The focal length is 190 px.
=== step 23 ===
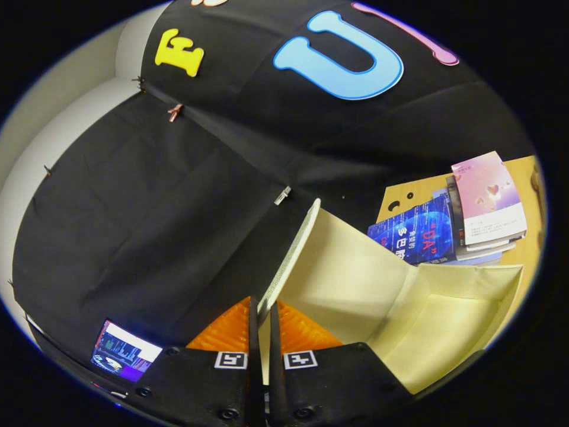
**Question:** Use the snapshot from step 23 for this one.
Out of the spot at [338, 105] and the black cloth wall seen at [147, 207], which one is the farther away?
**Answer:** The black cloth wall seen at [147, 207].

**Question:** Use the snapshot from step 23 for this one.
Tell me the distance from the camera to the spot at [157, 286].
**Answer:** 0.576 m.

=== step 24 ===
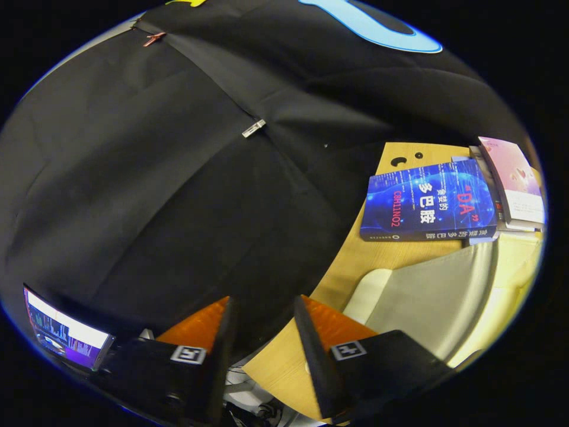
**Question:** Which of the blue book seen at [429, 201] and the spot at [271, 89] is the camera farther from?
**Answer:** The spot at [271, 89].

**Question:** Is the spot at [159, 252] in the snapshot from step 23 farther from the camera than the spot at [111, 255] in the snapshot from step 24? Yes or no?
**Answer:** Yes.

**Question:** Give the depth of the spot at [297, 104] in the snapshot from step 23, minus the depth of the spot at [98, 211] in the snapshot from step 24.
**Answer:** 0.231 m.

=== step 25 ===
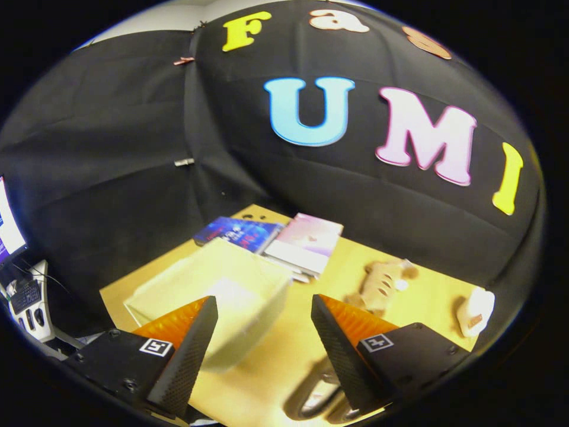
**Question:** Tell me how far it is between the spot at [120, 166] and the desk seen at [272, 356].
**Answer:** 0.973 m.

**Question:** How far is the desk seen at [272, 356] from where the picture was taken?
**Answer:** 0.301 m.

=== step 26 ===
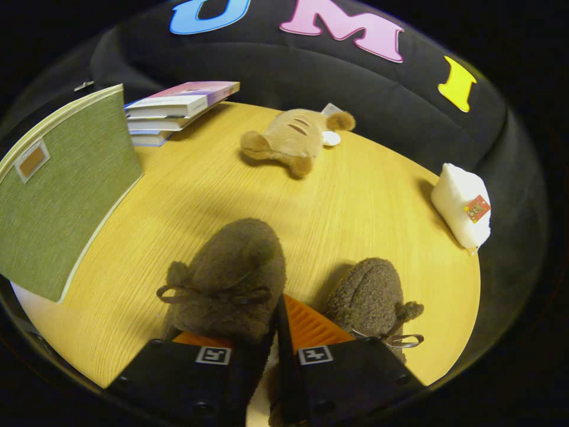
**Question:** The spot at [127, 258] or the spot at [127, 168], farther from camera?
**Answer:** The spot at [127, 168].

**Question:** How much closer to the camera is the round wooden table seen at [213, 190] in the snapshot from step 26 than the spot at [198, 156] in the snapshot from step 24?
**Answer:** 0.266 m.

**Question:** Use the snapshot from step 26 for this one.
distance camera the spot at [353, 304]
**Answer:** 0.128 m.

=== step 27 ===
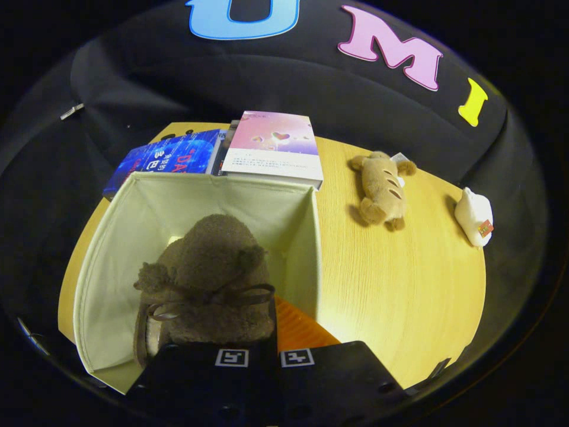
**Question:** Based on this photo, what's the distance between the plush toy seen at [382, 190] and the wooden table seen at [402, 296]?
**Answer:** 0.241 m.

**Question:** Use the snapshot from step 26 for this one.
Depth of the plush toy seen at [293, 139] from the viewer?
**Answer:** 0.277 m.

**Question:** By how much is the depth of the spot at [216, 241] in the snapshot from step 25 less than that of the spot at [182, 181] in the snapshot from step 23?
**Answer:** 0.313 m.

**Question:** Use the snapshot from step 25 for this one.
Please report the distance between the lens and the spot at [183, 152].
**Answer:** 0.890 m.

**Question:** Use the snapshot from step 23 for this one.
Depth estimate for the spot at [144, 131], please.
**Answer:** 0.697 m.

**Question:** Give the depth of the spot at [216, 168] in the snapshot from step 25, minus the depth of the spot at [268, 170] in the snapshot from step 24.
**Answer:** 0.303 m.

